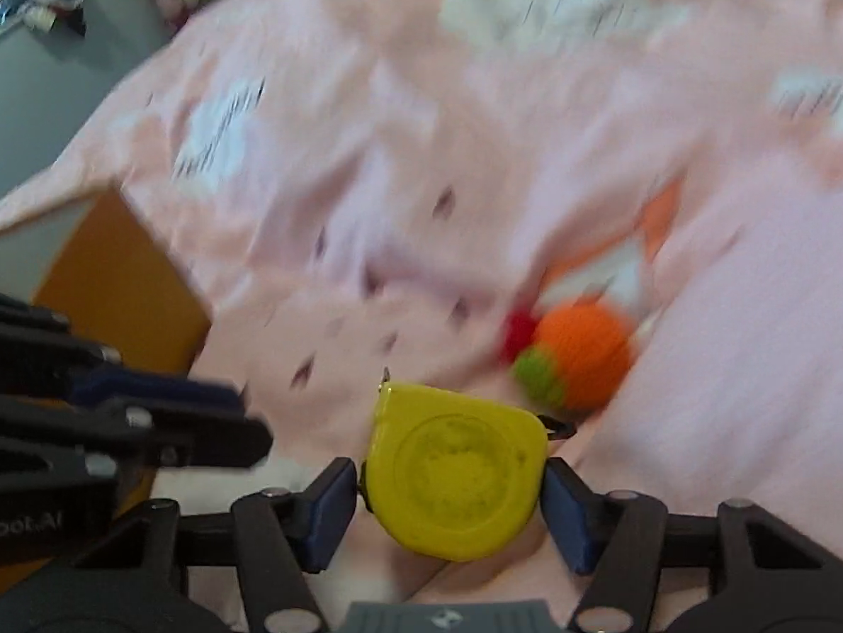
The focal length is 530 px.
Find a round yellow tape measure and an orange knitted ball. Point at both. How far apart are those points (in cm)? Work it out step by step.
Round yellow tape measure: pixel (456, 483), depth ≈ 13.1 cm
Orange knitted ball: pixel (584, 356), depth ≈ 18.7 cm
Difference across the image ≈ 5.6 cm
Depth difference = 18.7 − 13.1 = 5.6 cm
Straight-line distance = √(difference across the image² + depth difference²) = √(5.6² + 5.6²) = 7.9 cm
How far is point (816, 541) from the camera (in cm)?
7.2
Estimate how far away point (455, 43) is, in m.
0.402
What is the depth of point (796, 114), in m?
0.245
